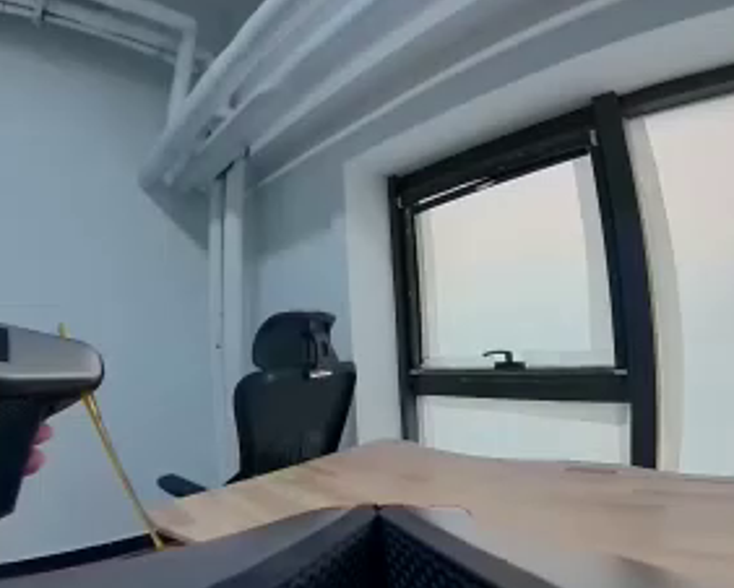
**Please tell me the depth of the spot at pixel (602,417) as seen from the camera. Report lengths in feet.**
3.4 feet

**Camera distance of the spot at pixel (251,422), in feet?**
3.3 feet

**I'd like the distance from the camera to the spot at pixel (292,175). Report lengths in feet.**
5.8 feet

**Depth check: is the spot at pixel (488,537) in front of the spot at pixel (61,217) from the camera's point of view?**
yes

**What's the depth of the spot at pixel (89,235) in this frame, in feet?**
5.4 feet

**Let me know the depth of the spot at pixel (186,144). Report lengths in feet.**
5.1 feet

**How long would a straight line from the spot at pixel (186,144) to the spot at pixel (488,537) be, in feet?**
6.0 feet

